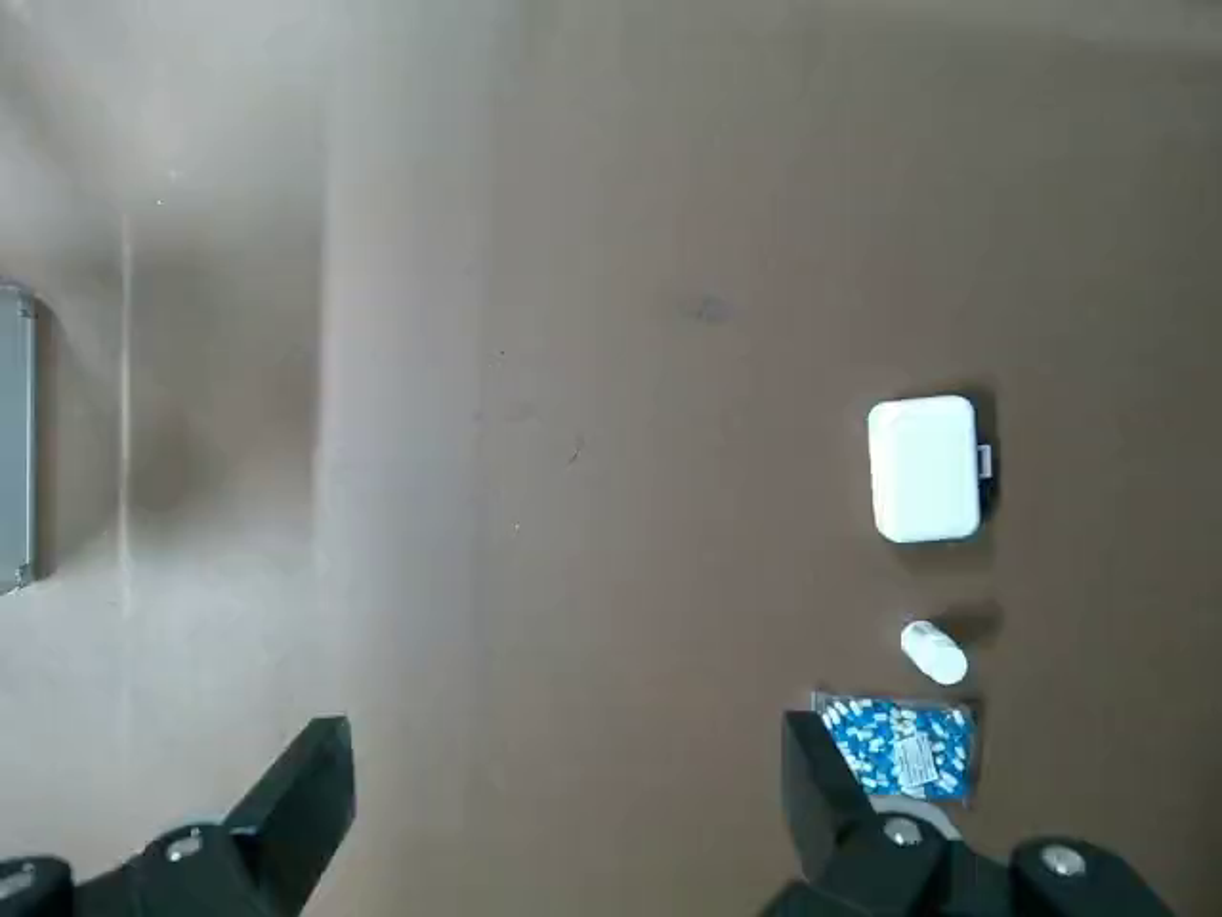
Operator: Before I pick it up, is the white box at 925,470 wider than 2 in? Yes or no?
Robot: yes
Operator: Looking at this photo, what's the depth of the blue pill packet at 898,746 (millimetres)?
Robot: Its depth is about 600 mm.
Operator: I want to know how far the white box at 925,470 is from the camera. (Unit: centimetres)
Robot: Somewhere near 54.9 cm.
